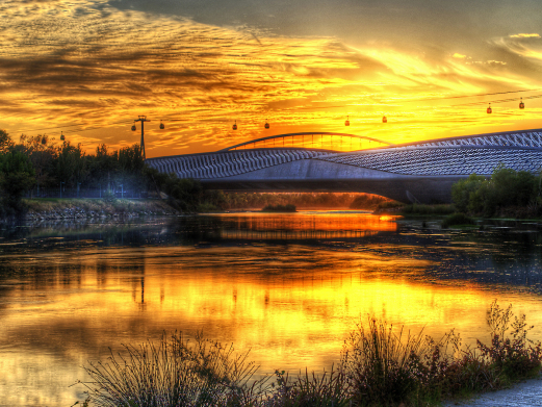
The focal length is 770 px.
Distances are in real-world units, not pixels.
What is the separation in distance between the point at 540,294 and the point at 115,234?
43812 millimetres

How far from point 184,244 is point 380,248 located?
12.4 metres

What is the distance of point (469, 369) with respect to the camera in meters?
10.2

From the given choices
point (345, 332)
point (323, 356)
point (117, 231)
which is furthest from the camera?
point (117, 231)

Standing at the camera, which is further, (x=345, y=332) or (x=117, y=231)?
(x=117, y=231)

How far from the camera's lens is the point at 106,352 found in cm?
1491

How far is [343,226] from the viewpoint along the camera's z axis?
77.7 metres

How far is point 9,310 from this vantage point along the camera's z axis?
20456mm

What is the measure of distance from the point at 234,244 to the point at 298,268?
16584 mm

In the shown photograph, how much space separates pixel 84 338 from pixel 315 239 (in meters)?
38.3

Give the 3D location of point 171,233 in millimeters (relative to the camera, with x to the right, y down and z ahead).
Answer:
(-8192, 2489, 63330)

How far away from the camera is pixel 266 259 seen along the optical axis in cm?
3665

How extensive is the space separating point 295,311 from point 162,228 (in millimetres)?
55815

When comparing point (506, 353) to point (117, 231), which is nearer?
point (506, 353)

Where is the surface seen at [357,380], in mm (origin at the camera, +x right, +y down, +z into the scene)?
(1069, 2188, 9500)

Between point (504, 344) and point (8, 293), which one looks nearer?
point (504, 344)

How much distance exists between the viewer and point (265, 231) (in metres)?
67.0

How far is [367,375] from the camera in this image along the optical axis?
9435 mm

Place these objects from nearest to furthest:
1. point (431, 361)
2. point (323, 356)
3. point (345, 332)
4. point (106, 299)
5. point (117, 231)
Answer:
point (431, 361) < point (323, 356) < point (345, 332) < point (106, 299) < point (117, 231)

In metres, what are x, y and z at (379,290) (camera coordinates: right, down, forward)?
(3.47, 2.81, 24.63)

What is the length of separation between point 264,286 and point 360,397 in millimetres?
16382

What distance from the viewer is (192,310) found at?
67.0ft

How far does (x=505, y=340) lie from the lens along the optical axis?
37.1ft
